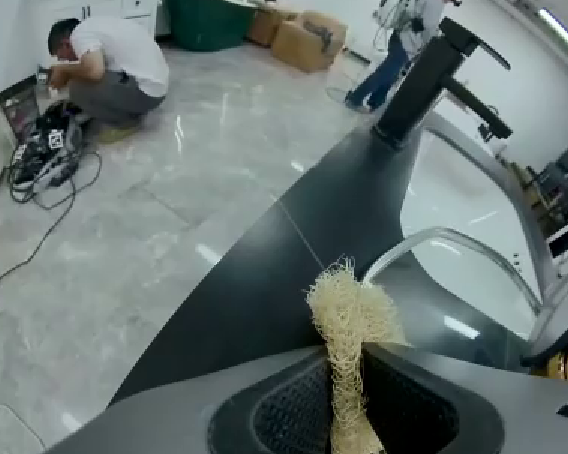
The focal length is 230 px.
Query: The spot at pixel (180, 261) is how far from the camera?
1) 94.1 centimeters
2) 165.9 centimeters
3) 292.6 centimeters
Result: 1)
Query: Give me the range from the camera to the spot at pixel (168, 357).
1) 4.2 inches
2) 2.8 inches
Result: 1)
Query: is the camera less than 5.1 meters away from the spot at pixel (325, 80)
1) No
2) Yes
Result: 2)
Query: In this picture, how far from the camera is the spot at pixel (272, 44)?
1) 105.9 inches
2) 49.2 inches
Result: 1)
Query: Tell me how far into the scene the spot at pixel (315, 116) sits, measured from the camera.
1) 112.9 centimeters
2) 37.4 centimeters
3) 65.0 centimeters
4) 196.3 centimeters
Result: 4)
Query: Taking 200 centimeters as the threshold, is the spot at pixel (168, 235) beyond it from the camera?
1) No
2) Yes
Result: 1)
